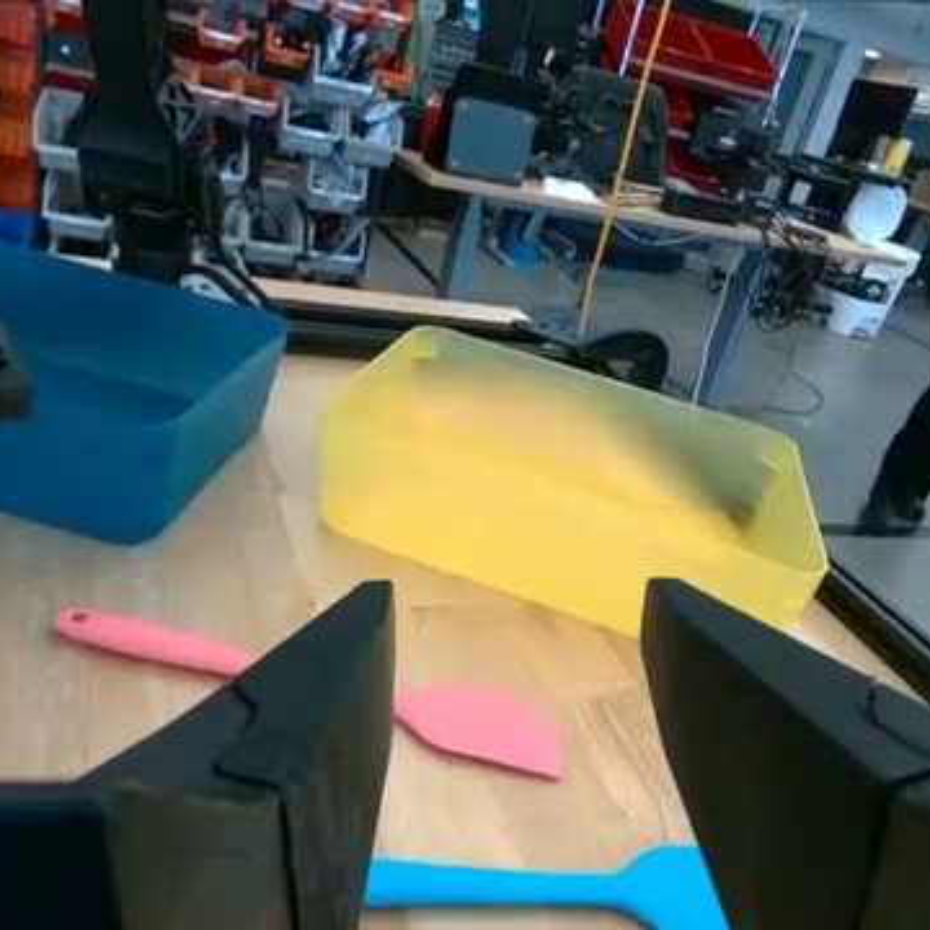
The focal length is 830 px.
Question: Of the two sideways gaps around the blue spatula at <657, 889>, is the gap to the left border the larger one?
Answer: yes

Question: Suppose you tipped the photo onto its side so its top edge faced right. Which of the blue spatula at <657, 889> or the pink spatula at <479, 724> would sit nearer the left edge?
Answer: the blue spatula

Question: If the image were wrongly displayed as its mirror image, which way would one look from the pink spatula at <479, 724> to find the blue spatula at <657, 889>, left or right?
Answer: left

